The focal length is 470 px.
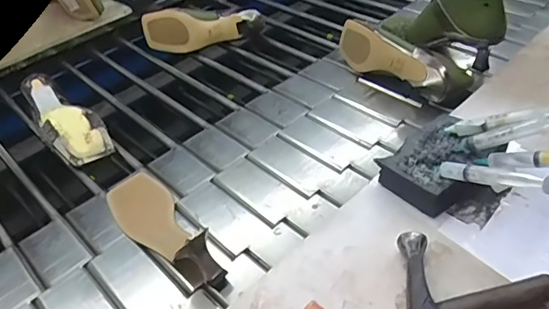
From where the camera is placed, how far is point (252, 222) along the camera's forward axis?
0.59 metres

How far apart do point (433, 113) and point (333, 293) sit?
1.334 feet

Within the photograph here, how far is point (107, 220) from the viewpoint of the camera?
2.004 feet

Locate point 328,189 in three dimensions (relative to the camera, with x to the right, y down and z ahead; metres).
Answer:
(0.071, 0.046, 0.622)

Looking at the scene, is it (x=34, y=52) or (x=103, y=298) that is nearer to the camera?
(x=103, y=298)

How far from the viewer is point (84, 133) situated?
2.307ft

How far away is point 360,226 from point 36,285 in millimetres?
372

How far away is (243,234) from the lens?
57.6cm

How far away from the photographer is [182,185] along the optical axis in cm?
64.9

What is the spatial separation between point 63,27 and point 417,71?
2.301ft

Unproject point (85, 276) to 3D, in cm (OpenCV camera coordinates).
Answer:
(-21.9, 14.0, 54.7)

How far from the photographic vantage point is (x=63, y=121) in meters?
0.70

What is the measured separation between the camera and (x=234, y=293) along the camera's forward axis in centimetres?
52.6

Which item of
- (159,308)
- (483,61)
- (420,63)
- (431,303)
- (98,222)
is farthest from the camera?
(483,61)

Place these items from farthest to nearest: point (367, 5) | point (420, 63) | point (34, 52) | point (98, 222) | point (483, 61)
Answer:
point (367, 5) > point (34, 52) > point (483, 61) > point (420, 63) > point (98, 222)

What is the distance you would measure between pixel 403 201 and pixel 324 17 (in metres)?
0.63

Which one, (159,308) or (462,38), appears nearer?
(159,308)

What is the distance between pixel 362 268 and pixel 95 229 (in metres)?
0.34

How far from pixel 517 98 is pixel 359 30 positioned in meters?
0.27

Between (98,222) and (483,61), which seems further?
(483,61)

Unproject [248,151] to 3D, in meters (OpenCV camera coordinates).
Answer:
(-0.039, -0.004, 0.695)

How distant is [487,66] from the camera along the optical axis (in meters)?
0.81

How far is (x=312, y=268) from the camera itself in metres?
0.46
